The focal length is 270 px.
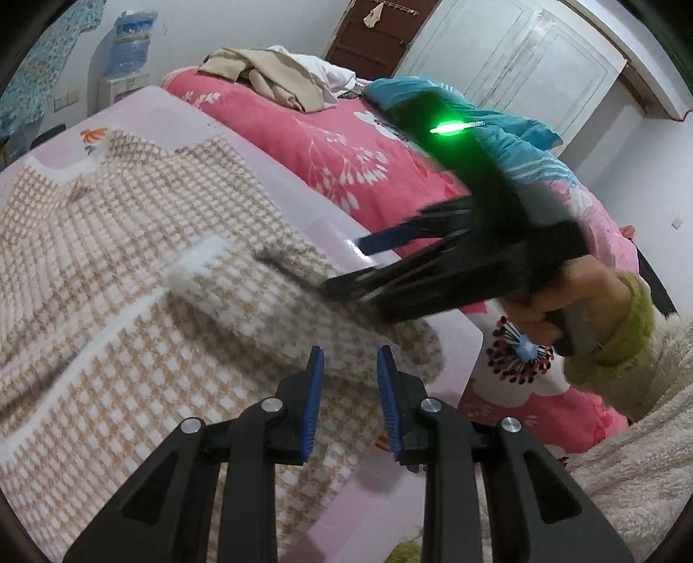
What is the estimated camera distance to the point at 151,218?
0.575ft

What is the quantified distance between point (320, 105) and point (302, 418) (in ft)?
1.97

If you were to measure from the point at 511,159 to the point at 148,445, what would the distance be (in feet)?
2.75

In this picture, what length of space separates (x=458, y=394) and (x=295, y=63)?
2.247ft

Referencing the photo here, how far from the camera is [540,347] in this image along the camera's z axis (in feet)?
1.05

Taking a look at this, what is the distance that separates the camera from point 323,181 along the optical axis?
348 mm

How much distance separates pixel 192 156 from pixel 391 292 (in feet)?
0.88

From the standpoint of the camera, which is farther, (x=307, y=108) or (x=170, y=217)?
(x=307, y=108)

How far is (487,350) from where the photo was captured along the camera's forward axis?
33.1 cm

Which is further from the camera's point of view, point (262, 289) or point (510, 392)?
point (510, 392)

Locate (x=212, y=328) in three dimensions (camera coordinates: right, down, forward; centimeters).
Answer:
(-9.0, 2.5, 15.6)

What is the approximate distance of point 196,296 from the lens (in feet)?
0.49

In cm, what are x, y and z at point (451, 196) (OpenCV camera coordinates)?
(19.8, -18.2, 47.4)

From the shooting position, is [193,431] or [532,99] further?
[532,99]

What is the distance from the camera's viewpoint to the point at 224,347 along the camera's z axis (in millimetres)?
156

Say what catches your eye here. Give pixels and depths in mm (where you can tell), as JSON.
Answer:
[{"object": "teal blanket", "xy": [511, 134], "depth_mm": 567}, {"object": "pink flowered quilt", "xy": [338, 143], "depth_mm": 390}, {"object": "checked sweater", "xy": [130, 269], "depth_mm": 146}, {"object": "fluffy cream sleeve", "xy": [641, 416]}, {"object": "pink plastic sheet", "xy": [289, 197], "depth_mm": 283}, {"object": "green light", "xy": [446, 128]}]

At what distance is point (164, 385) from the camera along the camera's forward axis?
0.12m

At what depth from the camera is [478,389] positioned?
35.9 cm
